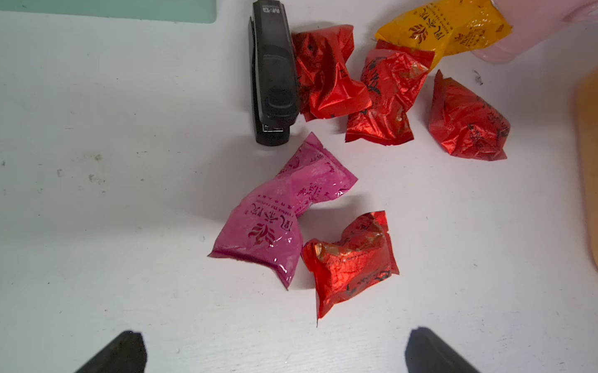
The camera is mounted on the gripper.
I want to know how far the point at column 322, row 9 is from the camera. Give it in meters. About 0.267 m.
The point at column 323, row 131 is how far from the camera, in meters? About 0.251 m.
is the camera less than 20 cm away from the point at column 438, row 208 No.
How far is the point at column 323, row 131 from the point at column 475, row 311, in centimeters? About 20.6 cm.
